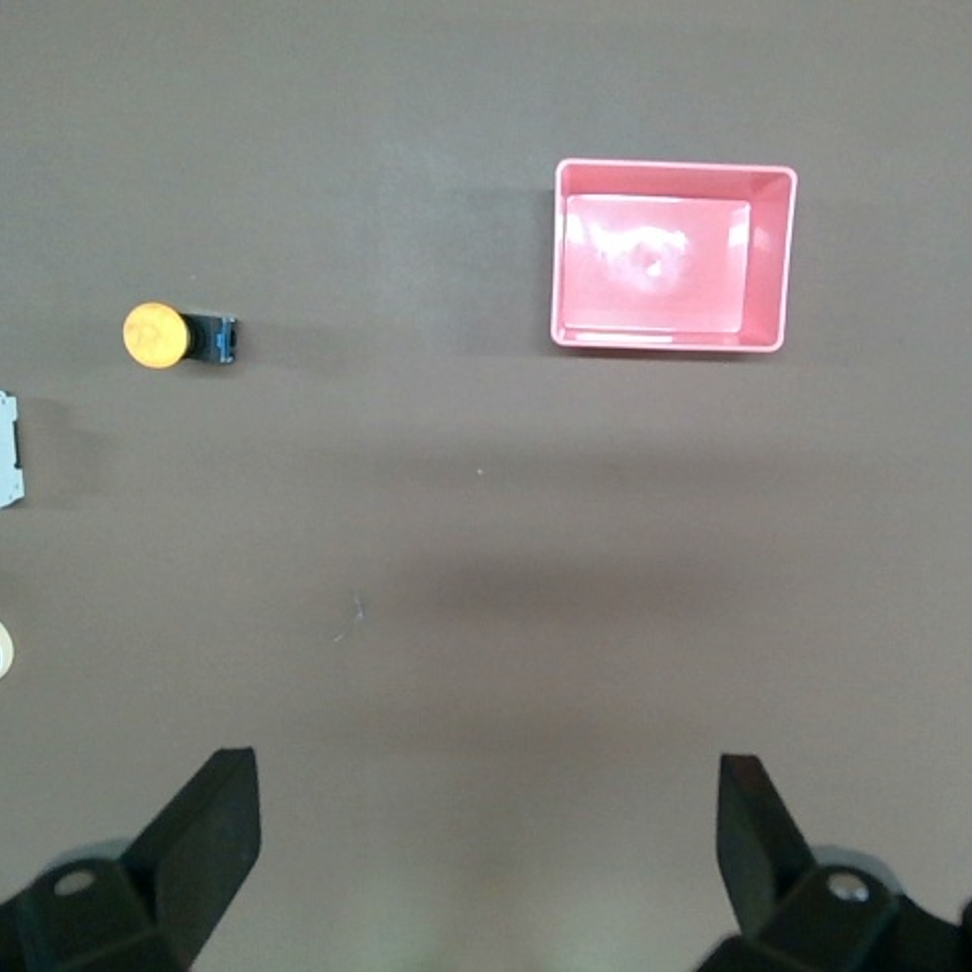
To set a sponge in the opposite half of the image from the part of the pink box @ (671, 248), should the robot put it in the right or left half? left
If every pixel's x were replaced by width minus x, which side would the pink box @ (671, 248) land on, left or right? left
